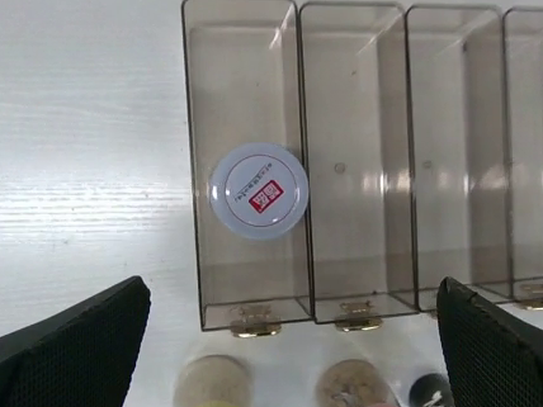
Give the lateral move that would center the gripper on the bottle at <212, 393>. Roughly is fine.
Estimate: 0.06m left.

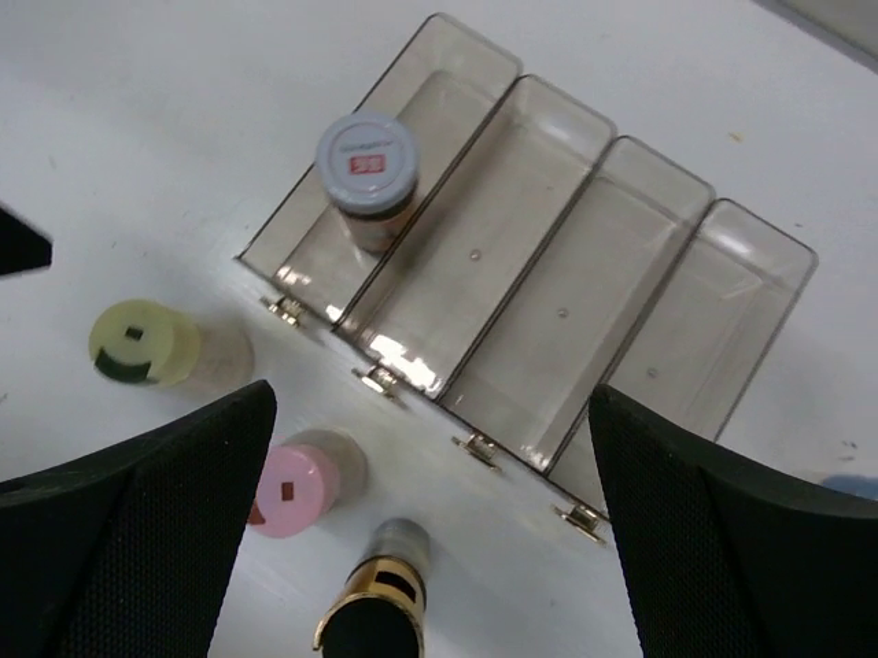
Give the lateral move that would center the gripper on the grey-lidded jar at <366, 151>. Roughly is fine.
Estimate: 0.05m left.

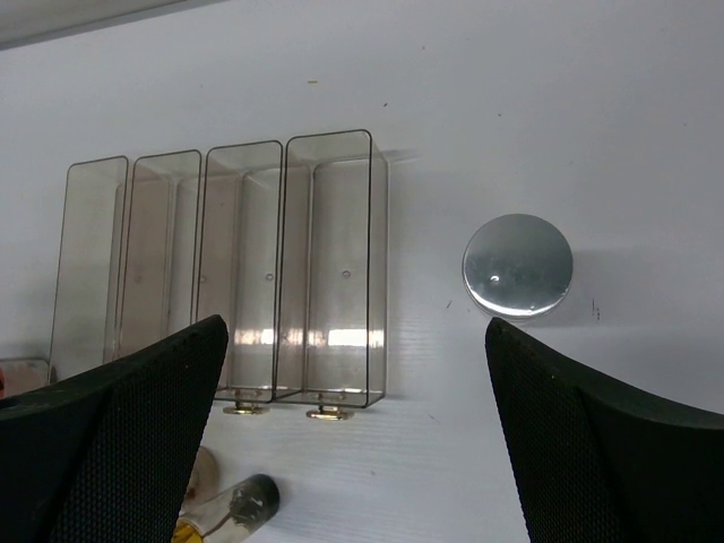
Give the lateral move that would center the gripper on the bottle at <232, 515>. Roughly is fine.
Estimate: 0.10m left.

